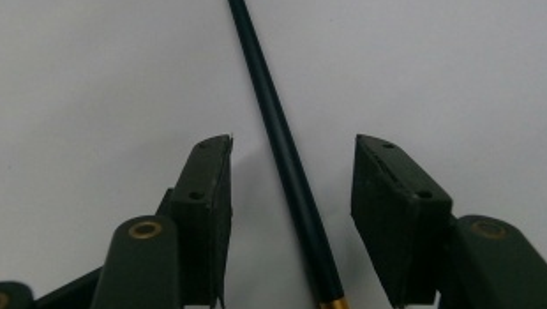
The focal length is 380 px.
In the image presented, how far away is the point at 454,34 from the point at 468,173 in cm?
4.7

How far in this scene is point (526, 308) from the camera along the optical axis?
0.052 m

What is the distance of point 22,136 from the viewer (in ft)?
0.411

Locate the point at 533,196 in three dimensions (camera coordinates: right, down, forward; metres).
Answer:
(0.078, 0.013, 0.119)

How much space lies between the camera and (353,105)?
4.94 inches

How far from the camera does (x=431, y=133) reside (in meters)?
0.123

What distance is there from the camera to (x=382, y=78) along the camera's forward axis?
127 millimetres

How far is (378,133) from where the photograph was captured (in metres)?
0.124

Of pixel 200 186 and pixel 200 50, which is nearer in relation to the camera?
pixel 200 186

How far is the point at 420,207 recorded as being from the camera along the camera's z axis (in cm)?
6.9

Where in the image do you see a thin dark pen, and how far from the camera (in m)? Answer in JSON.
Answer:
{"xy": [267, 83], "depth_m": 0.125}

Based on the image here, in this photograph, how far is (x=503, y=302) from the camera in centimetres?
5.3

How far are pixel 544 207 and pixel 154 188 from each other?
119 millimetres

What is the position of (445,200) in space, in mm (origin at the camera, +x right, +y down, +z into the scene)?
(30, 8, 69)

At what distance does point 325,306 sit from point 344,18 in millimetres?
93

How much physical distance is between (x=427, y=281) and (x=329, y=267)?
0.133ft

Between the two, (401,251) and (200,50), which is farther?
(200,50)
